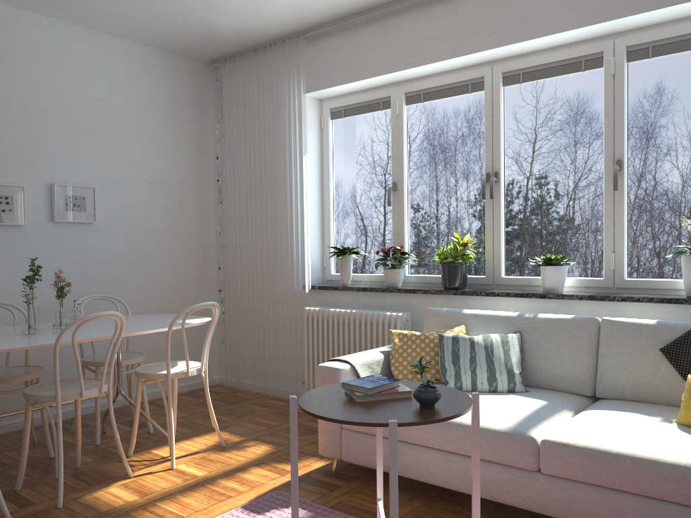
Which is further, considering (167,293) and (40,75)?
(167,293)

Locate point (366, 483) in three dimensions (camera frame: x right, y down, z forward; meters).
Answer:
(0.11, 1.11, 3.09)

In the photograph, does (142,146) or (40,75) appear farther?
(142,146)

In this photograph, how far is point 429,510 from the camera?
2757mm

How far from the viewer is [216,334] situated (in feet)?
18.0

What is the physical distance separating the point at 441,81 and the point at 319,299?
185cm

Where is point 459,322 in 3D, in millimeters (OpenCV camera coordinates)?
(674, 314, 3526)

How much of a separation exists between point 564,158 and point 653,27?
0.85 metres

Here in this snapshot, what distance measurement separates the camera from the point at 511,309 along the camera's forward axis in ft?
12.1

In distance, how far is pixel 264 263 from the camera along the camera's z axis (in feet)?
16.3

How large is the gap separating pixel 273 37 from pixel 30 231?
234cm

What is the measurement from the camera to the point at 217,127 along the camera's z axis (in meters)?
5.40

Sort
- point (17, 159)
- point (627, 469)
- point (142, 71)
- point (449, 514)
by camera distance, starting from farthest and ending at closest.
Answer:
point (142, 71) → point (17, 159) → point (449, 514) → point (627, 469)

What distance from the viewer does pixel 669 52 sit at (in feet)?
10.9

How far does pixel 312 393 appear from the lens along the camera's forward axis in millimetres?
2226

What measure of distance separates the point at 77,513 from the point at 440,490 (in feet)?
5.68

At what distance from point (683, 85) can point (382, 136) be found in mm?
2031

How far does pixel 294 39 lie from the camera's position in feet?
15.2

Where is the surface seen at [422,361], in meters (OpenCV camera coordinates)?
(0.26, 0.31, 2.03)

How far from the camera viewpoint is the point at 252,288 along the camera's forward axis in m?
5.08

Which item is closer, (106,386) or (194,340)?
(106,386)

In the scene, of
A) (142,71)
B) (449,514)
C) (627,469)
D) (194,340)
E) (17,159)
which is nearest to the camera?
(627,469)

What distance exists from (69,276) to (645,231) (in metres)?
3.89
